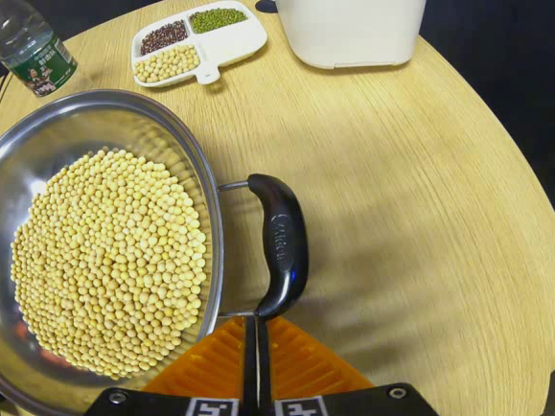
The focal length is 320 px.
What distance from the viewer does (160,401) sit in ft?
0.202

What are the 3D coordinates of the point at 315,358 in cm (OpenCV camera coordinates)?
(1.5, 5.8, 9.7)

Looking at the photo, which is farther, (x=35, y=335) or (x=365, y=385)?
(x=35, y=335)

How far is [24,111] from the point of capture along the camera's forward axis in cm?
30.0

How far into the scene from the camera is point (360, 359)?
0.150m

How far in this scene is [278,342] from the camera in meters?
0.109

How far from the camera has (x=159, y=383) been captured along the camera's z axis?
78mm

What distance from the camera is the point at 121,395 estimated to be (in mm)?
61

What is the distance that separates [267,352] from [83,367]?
156 millimetres

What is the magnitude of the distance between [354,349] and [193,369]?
0.098 m

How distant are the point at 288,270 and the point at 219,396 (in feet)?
0.213

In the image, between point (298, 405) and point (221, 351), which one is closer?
point (298, 405)

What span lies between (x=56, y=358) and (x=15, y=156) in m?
0.197

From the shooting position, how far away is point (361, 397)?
66 mm

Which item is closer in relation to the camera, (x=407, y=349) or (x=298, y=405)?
(x=298, y=405)

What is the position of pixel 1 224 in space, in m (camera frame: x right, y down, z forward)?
(-0.248, 0.018, 0.204)

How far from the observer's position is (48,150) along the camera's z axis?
0.216 m

